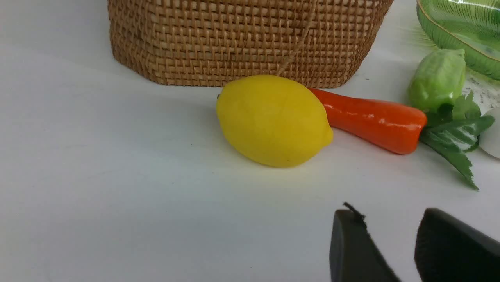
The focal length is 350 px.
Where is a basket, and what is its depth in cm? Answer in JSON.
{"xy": [234, 38], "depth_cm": 29.3}
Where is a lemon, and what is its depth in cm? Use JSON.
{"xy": [273, 119], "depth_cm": 23.9}
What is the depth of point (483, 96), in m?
0.41
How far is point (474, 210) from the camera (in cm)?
30.0
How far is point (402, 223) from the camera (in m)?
0.27
